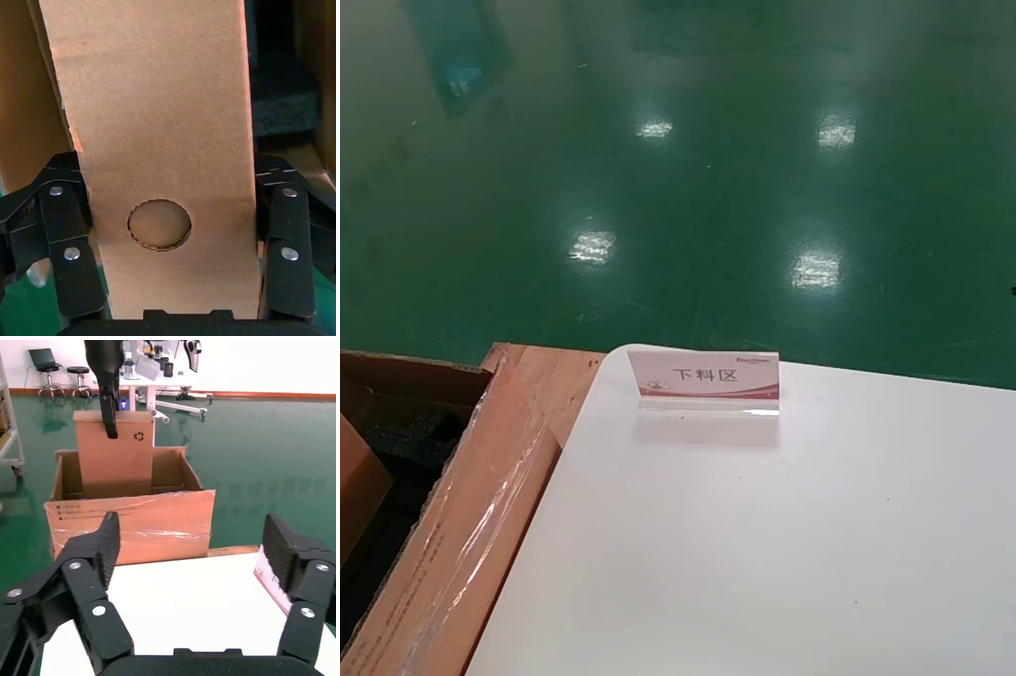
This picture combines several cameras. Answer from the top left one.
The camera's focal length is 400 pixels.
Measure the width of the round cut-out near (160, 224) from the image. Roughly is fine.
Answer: Approx. 0.02 m
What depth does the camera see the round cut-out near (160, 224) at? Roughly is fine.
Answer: Approx. 0.13 m
